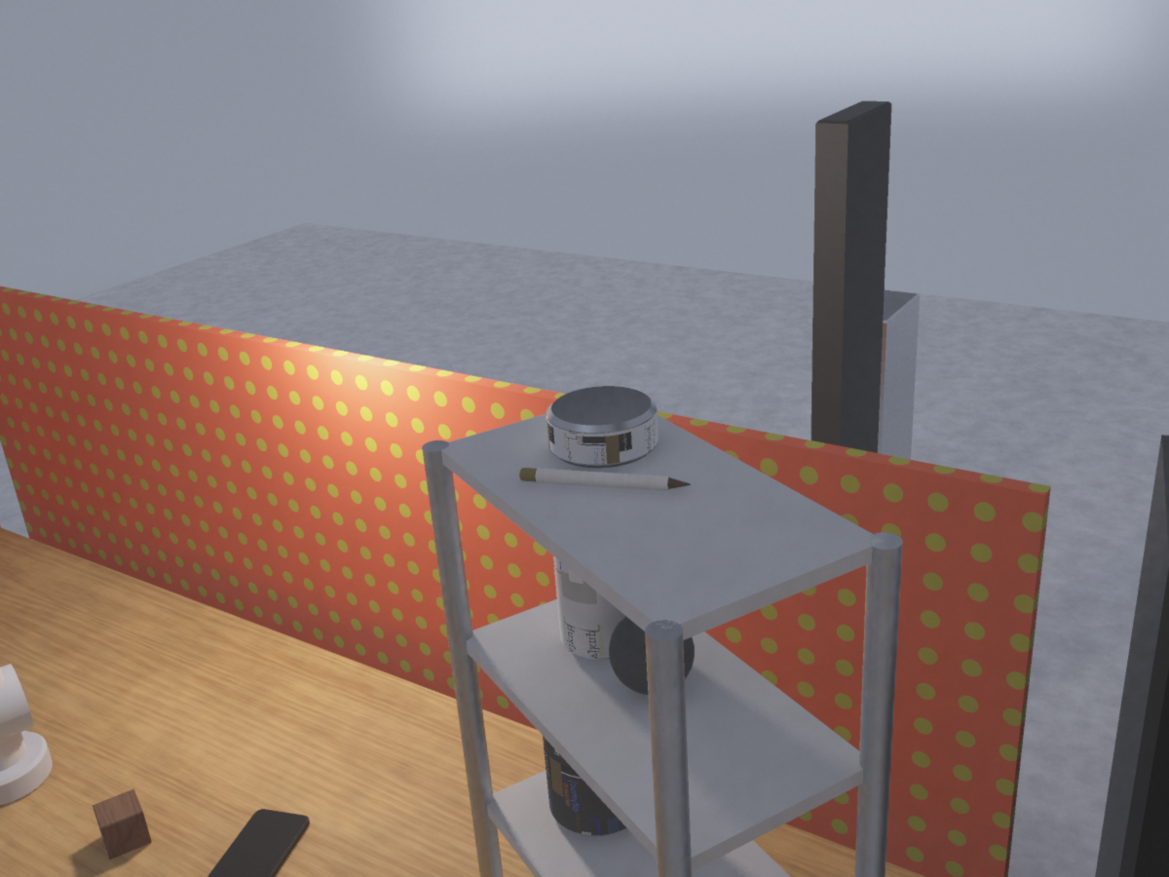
Question: I need to know which is nearer the camera, the cube at (122, 823) or the pen at (600, 478). Reply in plain English.
Answer: The nearer to the camera, of the cube at (122, 823) and the pen at (600, 478), is the pen.

Question: Distance between the pen at (600, 478) and the cube at (122, 823) please
Reply in plain English.
Answer: The distance of the pen at (600, 478) from the cube at (122, 823) is about 2.6 feet.

Question: Depth check: which is nearer the camera, the can at (602, 426) or point (853, 734)? Reply in plain English.
Answer: Between the can at (602, 426) and point (853, 734), the one more in the foreground is the can at (602, 426).

Question: Is point (1135, 441) located more distant from the camera compared to point (361, 450)? (Y/N)
Answer: Y.

